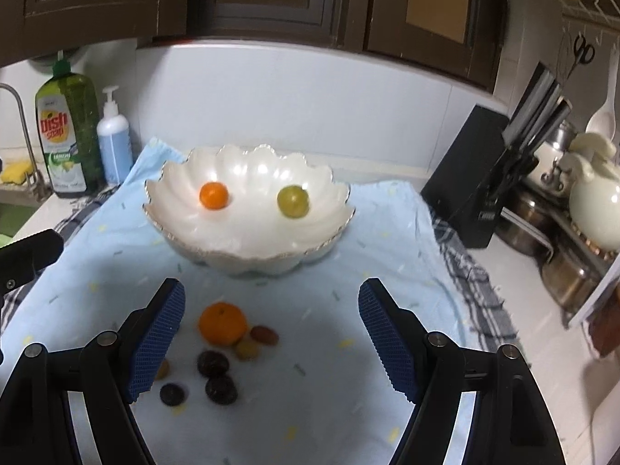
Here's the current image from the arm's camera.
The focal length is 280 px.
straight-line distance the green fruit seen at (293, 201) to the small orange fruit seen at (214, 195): 4.6 in.
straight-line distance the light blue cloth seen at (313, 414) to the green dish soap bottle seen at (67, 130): 19.9 in.
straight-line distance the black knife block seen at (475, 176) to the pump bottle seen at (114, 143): 23.4 in.
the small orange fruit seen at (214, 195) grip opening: 1.9 in.
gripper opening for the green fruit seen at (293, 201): 1.8 in.
